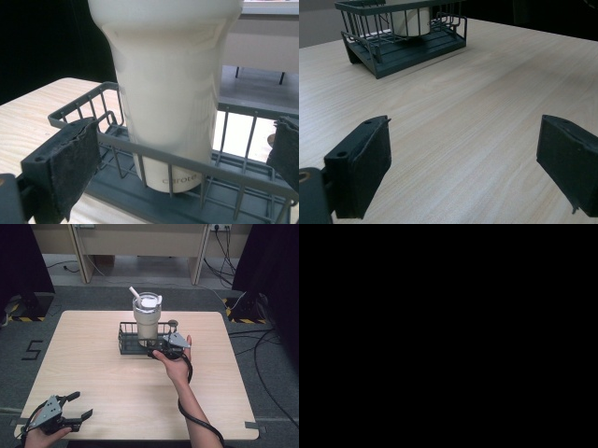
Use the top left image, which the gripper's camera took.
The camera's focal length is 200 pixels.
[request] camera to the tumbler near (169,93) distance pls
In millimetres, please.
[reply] 128 mm
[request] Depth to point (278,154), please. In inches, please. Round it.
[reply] 3 in
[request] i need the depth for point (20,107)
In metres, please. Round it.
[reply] 0.45 m
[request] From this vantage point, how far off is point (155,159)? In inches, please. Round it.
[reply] 6 in
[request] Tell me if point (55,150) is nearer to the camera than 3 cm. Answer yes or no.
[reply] no
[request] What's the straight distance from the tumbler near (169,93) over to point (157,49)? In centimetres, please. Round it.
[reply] 3 cm
